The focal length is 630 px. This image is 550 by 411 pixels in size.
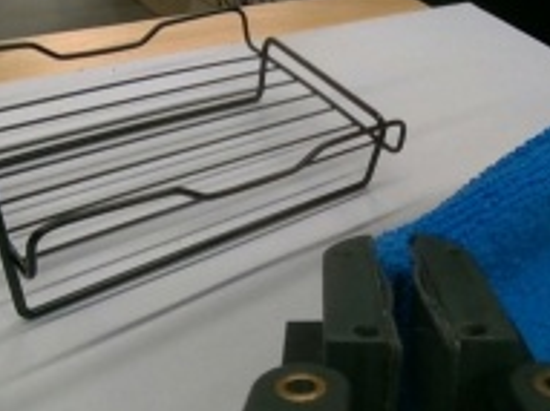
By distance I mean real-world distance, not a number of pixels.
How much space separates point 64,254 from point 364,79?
0.268 m

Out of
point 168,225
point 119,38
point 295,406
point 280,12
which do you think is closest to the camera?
point 295,406

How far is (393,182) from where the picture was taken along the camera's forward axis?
370mm

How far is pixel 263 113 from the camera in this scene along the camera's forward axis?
412 millimetres

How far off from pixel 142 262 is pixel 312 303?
81mm

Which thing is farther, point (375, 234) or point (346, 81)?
point (346, 81)

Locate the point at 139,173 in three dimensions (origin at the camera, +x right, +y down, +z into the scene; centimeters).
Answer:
(-7.2, -1.7, 34.7)

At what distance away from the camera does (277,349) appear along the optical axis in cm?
26.2

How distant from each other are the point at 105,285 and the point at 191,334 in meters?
0.046

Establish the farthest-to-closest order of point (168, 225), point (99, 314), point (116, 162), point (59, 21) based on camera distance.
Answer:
point (59, 21), point (116, 162), point (168, 225), point (99, 314)

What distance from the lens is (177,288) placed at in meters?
0.283

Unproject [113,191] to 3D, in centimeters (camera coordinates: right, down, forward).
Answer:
(-8.2, -0.7, 33.2)

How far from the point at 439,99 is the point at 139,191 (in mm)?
241

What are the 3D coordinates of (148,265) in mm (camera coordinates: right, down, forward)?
(-57, 28, 291)

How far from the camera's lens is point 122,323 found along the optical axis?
264 mm

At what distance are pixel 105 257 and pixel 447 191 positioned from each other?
0.199 metres

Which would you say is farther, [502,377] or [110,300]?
[110,300]

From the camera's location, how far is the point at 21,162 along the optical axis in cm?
34.2

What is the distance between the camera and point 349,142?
0.400 m

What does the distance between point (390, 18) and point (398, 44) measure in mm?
55

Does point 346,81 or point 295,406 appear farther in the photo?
point 346,81

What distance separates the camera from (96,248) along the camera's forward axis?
0.979 feet

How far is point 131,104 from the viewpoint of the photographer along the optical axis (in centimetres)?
40.1
